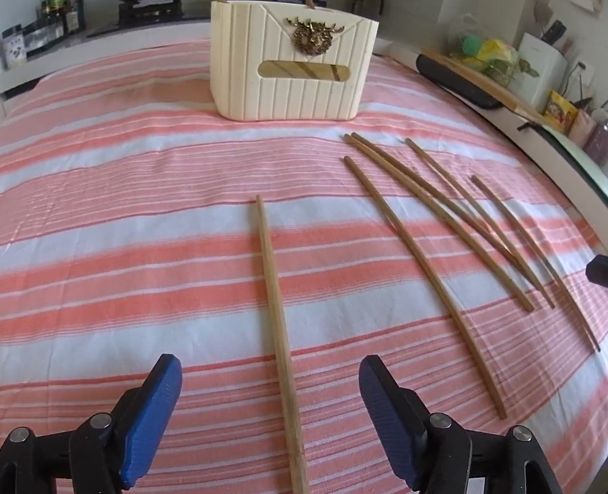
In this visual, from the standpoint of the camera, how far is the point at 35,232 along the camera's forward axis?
0.15m

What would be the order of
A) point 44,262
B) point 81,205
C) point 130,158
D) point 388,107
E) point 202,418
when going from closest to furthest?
point 202,418
point 44,262
point 81,205
point 130,158
point 388,107

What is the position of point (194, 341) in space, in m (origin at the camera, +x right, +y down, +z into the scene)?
(-0.051, 0.044, 0.132)

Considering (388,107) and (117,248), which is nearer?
(117,248)

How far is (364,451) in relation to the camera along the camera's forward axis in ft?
0.36

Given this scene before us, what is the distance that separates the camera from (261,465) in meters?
0.10

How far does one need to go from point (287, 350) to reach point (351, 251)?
7.8 cm

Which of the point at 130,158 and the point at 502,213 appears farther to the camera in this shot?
the point at 502,213

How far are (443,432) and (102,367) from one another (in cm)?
14.1

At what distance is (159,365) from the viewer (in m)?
0.09

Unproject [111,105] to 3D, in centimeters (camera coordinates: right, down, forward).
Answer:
(-22.3, -18.0, 28.7)

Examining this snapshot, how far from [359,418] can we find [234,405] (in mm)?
57

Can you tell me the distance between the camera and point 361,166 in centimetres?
26.2

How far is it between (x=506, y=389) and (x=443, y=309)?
0.07m

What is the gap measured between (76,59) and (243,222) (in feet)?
2.11

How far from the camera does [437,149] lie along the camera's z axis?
13.04 inches

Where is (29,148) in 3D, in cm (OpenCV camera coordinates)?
(-29.1, -12.2, 21.9)

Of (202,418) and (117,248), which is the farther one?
(117,248)

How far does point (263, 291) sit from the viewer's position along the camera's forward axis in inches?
6.26

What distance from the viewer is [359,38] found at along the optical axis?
0.25 meters

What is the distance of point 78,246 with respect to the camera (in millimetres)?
154

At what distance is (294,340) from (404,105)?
39.9 centimetres

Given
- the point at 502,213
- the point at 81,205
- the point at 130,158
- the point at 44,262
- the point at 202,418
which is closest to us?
the point at 202,418
